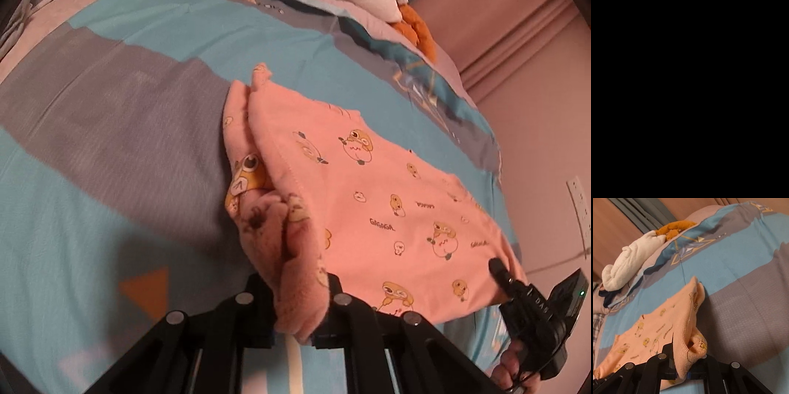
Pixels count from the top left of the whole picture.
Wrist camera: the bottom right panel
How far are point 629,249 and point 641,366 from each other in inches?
27.73

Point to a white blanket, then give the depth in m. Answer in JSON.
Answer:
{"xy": [633, 258], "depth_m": 0.561}

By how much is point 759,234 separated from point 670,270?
393 mm

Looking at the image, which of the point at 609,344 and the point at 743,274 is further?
the point at 609,344

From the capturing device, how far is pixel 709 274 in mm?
285

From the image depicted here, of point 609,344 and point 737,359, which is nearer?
point 737,359

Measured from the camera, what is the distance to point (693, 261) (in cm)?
38.8

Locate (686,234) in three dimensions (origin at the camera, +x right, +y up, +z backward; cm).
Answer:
(-1.5, 31.5, -48.9)

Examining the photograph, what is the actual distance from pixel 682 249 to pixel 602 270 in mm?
1470

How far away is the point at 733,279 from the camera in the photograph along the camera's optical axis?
0.224 metres

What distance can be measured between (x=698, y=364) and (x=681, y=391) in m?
0.114

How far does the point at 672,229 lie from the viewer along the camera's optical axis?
0.658 meters

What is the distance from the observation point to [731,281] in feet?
0.738

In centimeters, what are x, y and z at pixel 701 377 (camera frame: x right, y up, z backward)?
(0.9, -5.8, -6.2)

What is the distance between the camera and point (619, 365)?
0.617ft

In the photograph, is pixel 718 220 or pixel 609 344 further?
pixel 718 220

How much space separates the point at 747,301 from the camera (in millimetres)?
172

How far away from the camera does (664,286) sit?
1.276 feet
